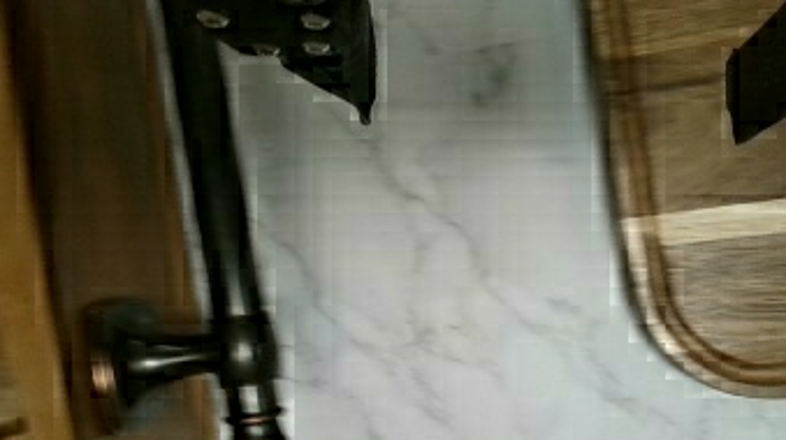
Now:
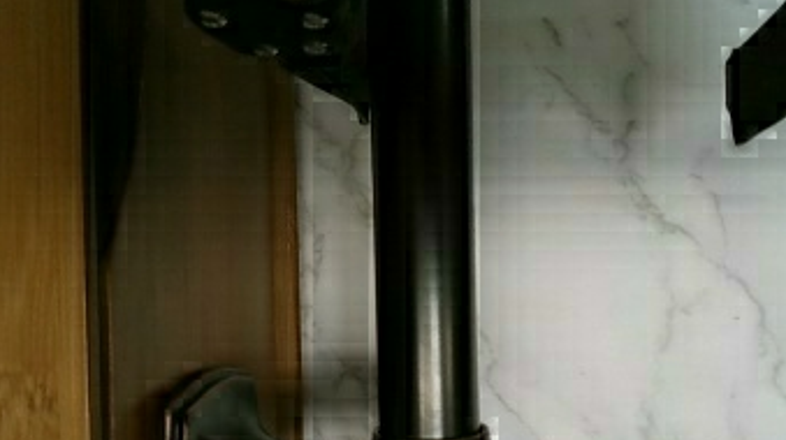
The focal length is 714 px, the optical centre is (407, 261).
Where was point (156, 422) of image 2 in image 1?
[85, 318]
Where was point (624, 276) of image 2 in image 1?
[388, 230]
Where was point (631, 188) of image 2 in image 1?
[384, 174]
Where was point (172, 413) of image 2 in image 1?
[94, 315]
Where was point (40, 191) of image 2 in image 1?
[15, 207]
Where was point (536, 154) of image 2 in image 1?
[327, 161]
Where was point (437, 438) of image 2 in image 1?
[235, 315]
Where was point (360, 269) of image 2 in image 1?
hidden
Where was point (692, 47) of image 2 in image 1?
[411, 85]
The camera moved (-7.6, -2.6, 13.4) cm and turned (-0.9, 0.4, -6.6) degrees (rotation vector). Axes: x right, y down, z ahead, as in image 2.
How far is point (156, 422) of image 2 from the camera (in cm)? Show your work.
Match in image 1: (85, 318)
Lens distortion: small
Corrected for the turn = (85, 318) rotated by (0.9, -0.4, 6.6) degrees = (75, 269)
Disparity in y = 269 - 422 = -153 px
Pixels from centre = 269 - 261 = 8 px
Depth = (focal length × move down - pixels from centre × move ahead) / disparity = (714 × (-2.6) - 8 × 13.4) / (-153) = (-1856.4 - 107.2) / (-153) = -1963.6 / (-153) = 12.8 cm
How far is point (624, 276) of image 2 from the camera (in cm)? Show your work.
Match in image 1: (388, 230)
Lens distortion: small
Corrected for the turn = (388, 230) rotated by (0.9, -0.4, 6.6) degrees = (387, 217)
Disparity in x = 387 - 624 = -237 px
Pixels from centre = 387 - 407 = -20 px
Depth = (focal length × move right - pixels from centre × move ahead) / disparity = (714 × (-7.6) - (-20) × 13.4) / (-237) = (-5426.4 - (-268)) / (-237) = -5158.4 / (-237) = 21.8 cm
